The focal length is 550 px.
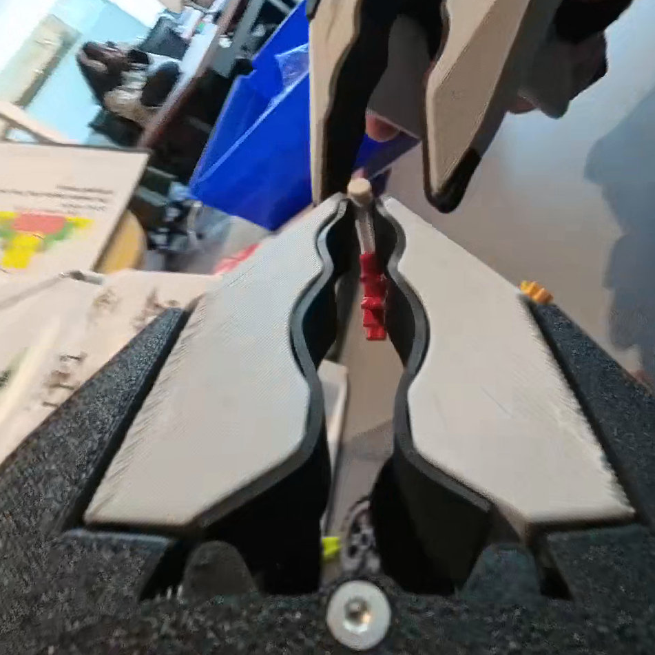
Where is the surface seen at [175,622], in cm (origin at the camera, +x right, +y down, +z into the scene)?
(-1.3, 2.6, 5.6)

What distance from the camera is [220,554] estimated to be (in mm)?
64

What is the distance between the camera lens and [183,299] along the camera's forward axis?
0.26m

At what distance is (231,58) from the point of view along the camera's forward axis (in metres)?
2.30

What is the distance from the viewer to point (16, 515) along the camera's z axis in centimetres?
7.0

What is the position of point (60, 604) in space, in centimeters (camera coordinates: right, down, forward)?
(-2.6, 2.7, 6.2)

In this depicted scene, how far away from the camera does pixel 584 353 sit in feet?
0.27

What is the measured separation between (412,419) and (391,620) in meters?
0.03

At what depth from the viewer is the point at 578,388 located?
7.9cm

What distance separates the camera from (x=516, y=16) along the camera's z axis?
11.5 centimetres

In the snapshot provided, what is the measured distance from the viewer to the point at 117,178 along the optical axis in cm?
38.0
